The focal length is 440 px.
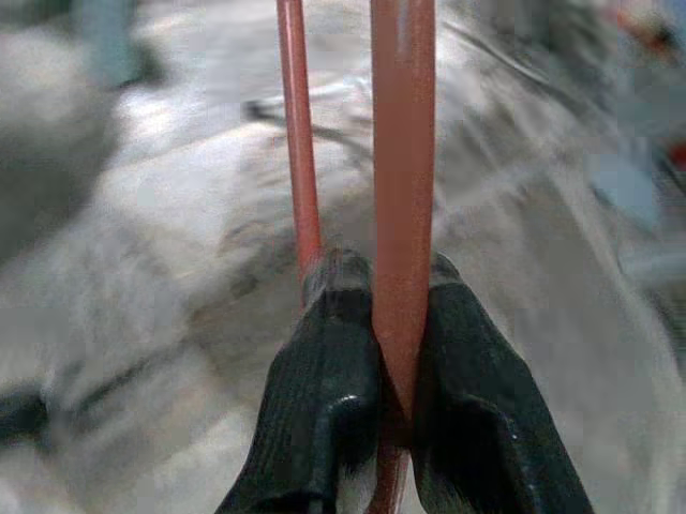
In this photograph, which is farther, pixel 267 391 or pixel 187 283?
pixel 187 283

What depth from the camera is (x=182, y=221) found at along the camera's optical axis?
81.1 cm

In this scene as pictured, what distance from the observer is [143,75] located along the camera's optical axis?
84.8cm

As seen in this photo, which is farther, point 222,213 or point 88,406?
point 222,213

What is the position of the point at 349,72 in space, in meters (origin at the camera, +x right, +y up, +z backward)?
(0.017, 0.442, -1.064)

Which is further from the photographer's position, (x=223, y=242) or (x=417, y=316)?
(x=223, y=242)

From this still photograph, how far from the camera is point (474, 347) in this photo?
61mm

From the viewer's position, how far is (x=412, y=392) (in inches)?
2.61

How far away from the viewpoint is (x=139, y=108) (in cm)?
83.5

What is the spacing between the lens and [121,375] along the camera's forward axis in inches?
27.92

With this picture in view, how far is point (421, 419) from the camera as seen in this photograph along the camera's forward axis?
6.4cm

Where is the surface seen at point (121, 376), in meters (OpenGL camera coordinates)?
(-0.361, -0.202, -0.709)

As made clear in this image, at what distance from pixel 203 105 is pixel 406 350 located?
0.918 m

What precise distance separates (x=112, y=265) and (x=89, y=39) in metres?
0.447

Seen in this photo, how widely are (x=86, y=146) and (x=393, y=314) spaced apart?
0.900 metres

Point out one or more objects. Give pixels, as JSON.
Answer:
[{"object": "pink hanger", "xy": [401, 213]}]

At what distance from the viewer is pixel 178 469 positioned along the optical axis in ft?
2.373

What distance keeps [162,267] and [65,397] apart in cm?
24.8
